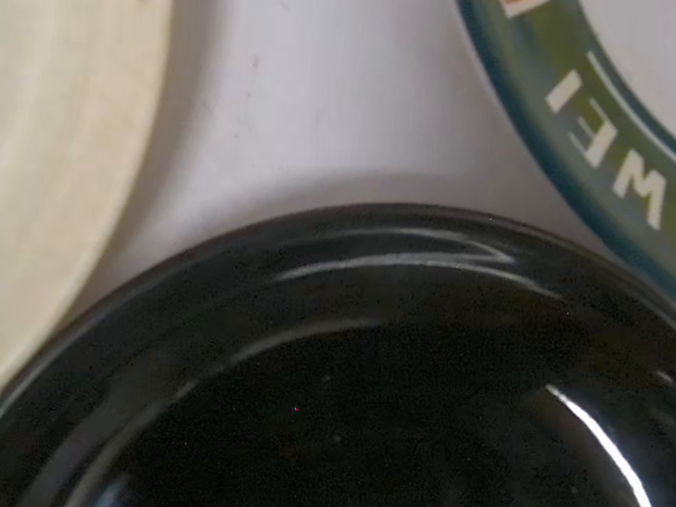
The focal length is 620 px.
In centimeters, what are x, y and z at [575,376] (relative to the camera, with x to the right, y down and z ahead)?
(3.9, 1.9, 10.5)

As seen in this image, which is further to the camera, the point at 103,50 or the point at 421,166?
the point at 421,166

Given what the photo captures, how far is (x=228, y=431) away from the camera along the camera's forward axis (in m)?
0.101

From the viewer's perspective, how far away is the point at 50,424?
9.1 centimetres

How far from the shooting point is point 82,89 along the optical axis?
0.090m

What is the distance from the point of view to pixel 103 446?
96 mm

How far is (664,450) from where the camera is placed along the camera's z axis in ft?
0.355

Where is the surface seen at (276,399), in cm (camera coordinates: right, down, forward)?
(-1.0, 2.2, 10.1)

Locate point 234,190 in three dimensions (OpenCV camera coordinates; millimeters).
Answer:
(-18, -10, 105)

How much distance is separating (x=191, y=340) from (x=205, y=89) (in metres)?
0.039

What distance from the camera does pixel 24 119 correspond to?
92 mm

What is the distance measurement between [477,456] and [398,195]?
0.144ft

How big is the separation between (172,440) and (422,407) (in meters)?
0.041

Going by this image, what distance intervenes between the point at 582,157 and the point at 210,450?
0.074 meters

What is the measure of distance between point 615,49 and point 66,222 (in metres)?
0.093

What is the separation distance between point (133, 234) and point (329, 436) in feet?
0.148

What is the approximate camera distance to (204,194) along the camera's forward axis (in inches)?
4.10

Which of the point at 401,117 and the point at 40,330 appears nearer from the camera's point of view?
the point at 40,330

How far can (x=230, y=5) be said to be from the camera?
10.3 centimetres

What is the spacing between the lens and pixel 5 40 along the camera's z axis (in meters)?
0.091

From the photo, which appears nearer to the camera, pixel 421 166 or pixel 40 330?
pixel 40 330
